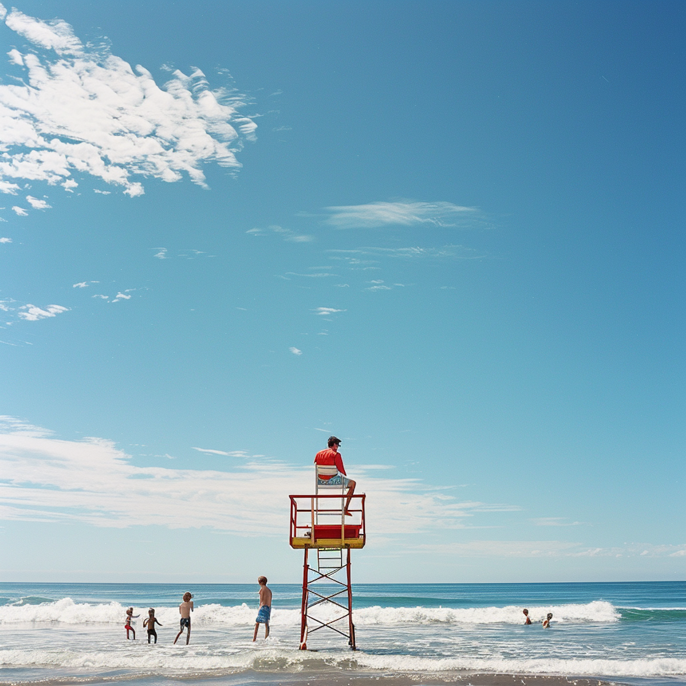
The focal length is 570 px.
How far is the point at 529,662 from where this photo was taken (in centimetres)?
1678

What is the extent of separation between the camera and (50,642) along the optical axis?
2355cm

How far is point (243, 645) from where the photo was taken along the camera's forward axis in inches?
810

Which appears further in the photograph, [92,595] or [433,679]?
[92,595]

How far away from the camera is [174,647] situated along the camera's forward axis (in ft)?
64.3

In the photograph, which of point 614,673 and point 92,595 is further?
point 92,595

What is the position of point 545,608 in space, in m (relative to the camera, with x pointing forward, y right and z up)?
(47.53, 16.86, -22.03)

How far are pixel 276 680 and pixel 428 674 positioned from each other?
4.07 metres

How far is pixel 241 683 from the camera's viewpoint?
13578 millimetres

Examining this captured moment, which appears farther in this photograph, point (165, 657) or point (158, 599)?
point (158, 599)

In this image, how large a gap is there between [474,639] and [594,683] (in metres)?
12.5

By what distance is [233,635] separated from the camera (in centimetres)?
2616

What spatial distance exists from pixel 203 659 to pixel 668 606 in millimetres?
56583

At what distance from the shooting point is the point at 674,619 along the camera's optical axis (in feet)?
134

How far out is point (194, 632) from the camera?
27.2m

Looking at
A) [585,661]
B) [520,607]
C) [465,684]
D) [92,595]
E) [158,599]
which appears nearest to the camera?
[465,684]

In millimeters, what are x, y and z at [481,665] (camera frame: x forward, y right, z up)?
(16219, 3937, -9138)

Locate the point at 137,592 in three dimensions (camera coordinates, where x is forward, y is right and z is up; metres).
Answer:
(78.69, -28.22, -34.39)

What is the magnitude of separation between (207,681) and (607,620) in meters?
32.6

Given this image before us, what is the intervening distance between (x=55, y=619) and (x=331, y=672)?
28.8 m

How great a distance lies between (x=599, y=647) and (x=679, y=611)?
33016 mm

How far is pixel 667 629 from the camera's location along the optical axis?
3172cm

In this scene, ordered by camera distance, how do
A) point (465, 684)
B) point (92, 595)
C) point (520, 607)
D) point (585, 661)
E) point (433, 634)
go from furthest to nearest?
point (92, 595)
point (520, 607)
point (433, 634)
point (585, 661)
point (465, 684)
